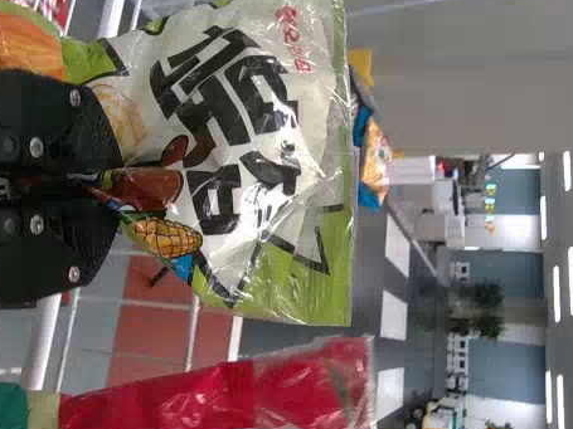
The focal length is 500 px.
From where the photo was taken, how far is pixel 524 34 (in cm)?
141.5

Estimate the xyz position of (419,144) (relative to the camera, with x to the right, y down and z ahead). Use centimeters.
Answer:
(57.2, -30.4, 211.2)

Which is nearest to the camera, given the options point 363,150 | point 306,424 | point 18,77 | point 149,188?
point 18,77

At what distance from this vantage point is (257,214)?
0.163m

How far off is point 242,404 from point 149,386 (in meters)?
0.038

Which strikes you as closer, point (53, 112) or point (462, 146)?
point (53, 112)

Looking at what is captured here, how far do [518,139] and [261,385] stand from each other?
6.531 ft

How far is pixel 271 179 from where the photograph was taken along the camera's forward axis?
0.538 ft

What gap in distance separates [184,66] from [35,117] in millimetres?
52

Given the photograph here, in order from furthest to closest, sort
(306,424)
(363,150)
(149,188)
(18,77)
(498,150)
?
(498,150)
(363,150)
(306,424)
(149,188)
(18,77)

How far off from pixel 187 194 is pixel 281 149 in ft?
0.116

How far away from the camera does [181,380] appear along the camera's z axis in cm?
20.2

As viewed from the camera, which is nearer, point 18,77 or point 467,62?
point 18,77

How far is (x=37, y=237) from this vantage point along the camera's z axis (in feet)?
0.433

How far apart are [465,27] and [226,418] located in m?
1.569

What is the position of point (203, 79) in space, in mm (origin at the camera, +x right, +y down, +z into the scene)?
(-27, -44, 159)

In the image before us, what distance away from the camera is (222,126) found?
157 millimetres

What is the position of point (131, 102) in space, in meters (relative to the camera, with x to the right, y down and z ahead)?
(-0.050, -0.037, 0.159)

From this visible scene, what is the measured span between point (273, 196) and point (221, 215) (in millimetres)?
20

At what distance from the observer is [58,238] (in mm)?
140

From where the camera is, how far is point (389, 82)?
1.650 meters

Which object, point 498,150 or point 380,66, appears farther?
point 498,150

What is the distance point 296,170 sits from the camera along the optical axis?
170 millimetres
